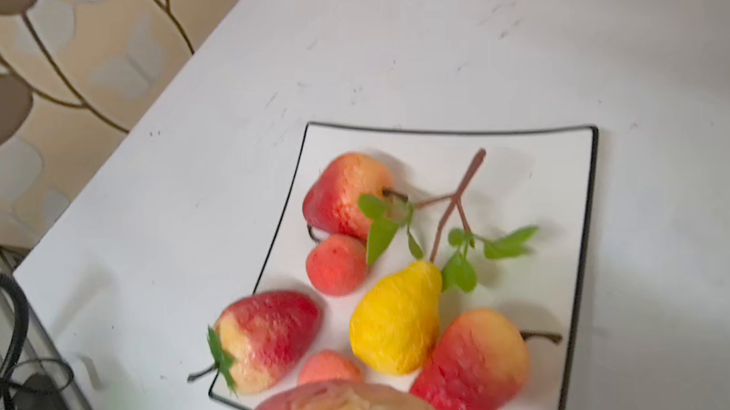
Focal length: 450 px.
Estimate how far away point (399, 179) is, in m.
0.337
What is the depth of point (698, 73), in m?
0.293
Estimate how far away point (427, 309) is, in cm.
25.1
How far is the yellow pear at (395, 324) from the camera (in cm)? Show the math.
Actual size ≈ 6.5 cm
Edges: (374, 370), (425, 262)
Apparent size = sqrt((425 - 374)^2 + (370 - 262)^2) = 119 px
Distance = focal length * actual size / apparent size = 450 * 6.5 / 119 = 24.6 cm
